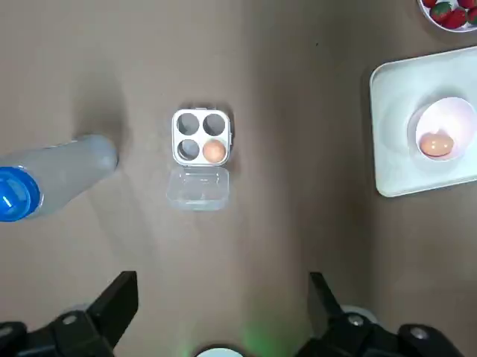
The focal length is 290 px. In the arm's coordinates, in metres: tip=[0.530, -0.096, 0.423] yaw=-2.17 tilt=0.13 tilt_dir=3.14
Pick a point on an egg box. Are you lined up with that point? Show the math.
Egg box: pixel (200, 137)
Going straight down, the gripper lands at: (222, 160)
Offset right in the picture ≈ -0.040 m
Offset up in the picture ≈ 0.041 m
Picture right, in the arm's axes = (cos(yaw), sin(yaw)) = (cos(-2.17), sin(-2.17)) = (-0.564, -0.826)
Picture up, in the arm's axes = (-sin(yaw), cos(yaw)) = (0.826, -0.564)
Move = offset right · picture right + offset up · picture up = -0.040 · (-0.564, -0.826) + 0.041 · (0.826, -0.564) = (0.056, 0.010) m
New position = tip + move = (0.530, -0.096) + (0.056, 0.010) = (0.586, -0.086) m
Length of the move = √(0.056² + 0.010²) = 0.057 m
Lined up (within 0.02 m)? 0.057 ≥ 0.02, so no
